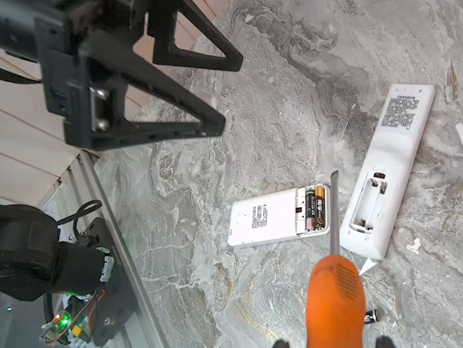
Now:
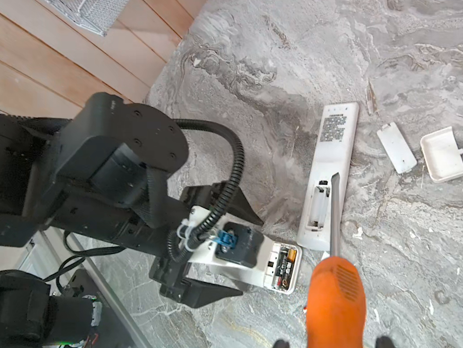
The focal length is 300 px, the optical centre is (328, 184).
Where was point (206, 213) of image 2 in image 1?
moved
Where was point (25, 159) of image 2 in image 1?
moved
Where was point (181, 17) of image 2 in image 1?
out of view
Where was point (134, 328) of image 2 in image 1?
[142, 295]
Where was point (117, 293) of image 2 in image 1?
[131, 252]
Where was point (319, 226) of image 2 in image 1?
[367, 227]
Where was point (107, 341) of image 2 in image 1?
[113, 301]
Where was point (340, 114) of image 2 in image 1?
[411, 97]
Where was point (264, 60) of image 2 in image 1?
[324, 24]
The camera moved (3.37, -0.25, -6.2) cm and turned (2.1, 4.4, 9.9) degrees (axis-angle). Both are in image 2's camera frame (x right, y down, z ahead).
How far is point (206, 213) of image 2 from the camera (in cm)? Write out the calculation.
Match in image 1: it moved, so can't triangulate
Depth ≈ 28.5 cm
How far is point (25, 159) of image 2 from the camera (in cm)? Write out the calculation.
Match in image 1: it moved, so can't triangulate
Depth ≈ 22.3 cm
